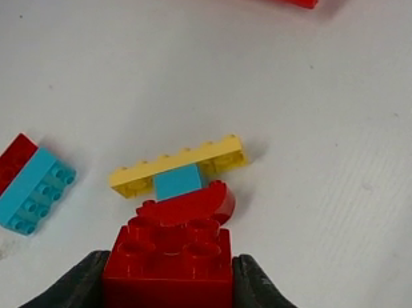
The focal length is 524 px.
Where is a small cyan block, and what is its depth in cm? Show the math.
Pixel: (179, 183)
Opposite edges: (153, 189), (202, 174)
Size in the image = √((202 - 153)² + (189 - 174)²) = 51 px
Actual size ≈ 3.4 cm
Distance from the camera = focal length × actual size / size in the image = 524 × 3.4 / 51 = 34.9 cm
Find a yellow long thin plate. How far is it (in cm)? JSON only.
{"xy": [223, 156], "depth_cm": 35.3}
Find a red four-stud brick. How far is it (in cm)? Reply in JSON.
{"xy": [167, 292], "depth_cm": 12.2}
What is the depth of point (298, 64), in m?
0.379
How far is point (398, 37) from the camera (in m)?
0.363
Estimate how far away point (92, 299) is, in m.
0.115
